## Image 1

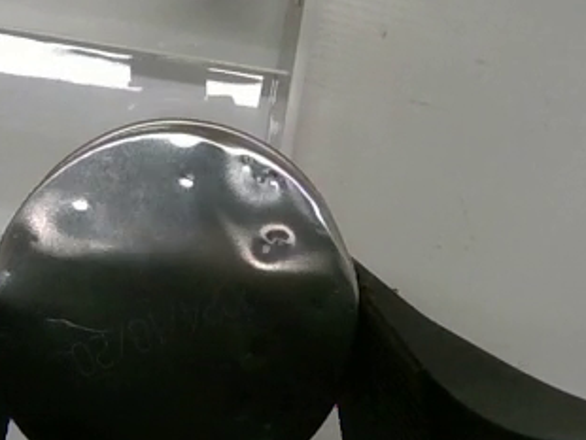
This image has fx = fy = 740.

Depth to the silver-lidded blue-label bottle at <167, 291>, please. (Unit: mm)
116
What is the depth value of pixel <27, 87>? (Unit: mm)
278
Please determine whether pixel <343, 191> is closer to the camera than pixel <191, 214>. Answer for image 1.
No.
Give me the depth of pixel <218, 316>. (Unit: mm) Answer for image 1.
118
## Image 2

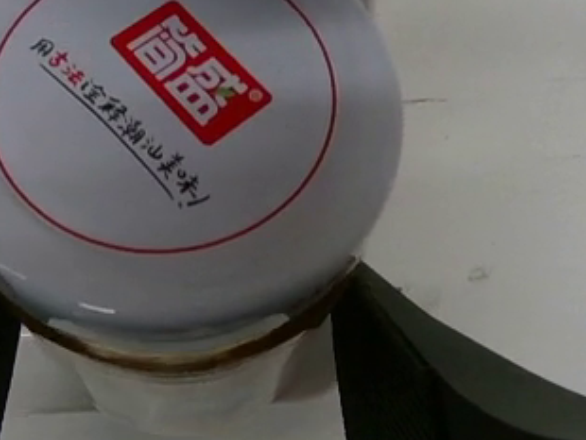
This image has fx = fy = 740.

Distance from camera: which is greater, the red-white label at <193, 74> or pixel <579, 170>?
pixel <579, 170>
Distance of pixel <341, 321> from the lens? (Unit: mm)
139
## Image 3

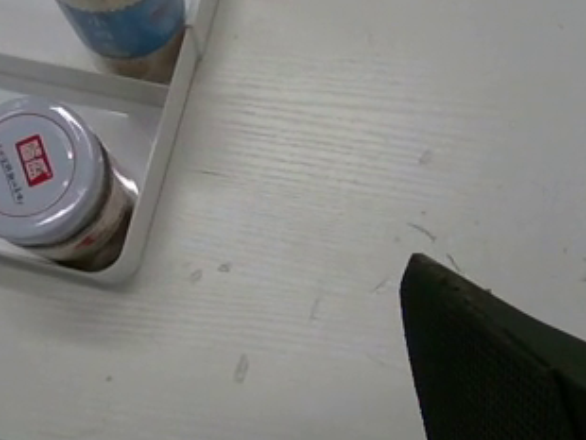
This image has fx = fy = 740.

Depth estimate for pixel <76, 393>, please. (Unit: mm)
371
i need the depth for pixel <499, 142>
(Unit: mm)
398
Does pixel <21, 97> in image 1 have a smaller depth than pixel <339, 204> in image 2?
No.
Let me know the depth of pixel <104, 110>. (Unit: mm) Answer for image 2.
98
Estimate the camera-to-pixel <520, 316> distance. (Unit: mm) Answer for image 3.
115
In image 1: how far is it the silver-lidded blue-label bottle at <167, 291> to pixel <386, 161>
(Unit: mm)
204
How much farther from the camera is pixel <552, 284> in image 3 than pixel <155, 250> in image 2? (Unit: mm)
288
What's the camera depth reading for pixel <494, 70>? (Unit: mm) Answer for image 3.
406
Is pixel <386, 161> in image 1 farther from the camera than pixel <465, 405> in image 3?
Yes.
